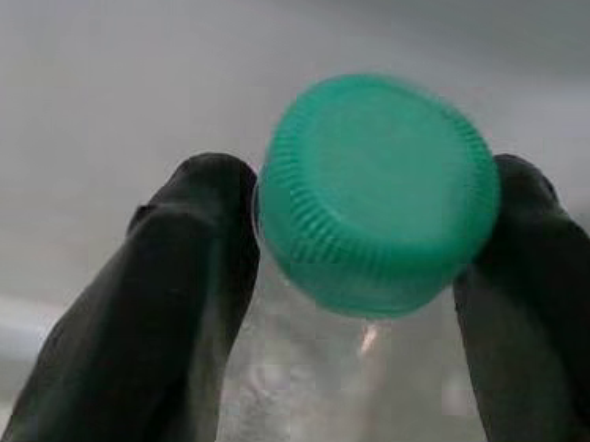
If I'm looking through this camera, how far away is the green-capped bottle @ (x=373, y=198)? 7.7cm
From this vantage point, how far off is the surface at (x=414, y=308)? 8.4cm
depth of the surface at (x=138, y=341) 6.2cm
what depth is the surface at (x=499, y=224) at 8.0cm
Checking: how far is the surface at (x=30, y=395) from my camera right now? 6.5cm
